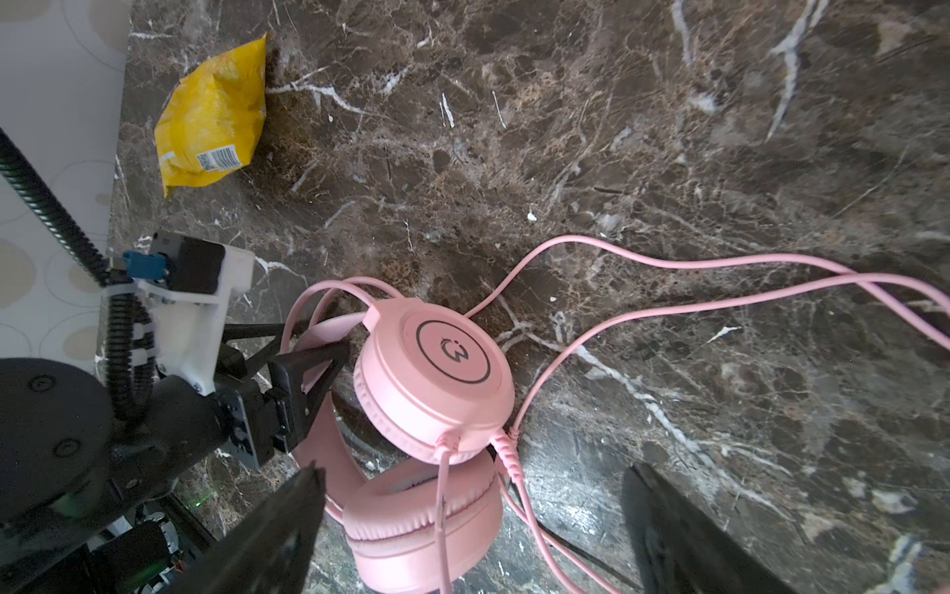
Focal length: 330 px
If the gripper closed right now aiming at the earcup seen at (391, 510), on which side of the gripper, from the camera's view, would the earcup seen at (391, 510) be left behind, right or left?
left
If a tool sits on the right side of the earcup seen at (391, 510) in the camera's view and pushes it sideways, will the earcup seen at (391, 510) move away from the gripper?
yes
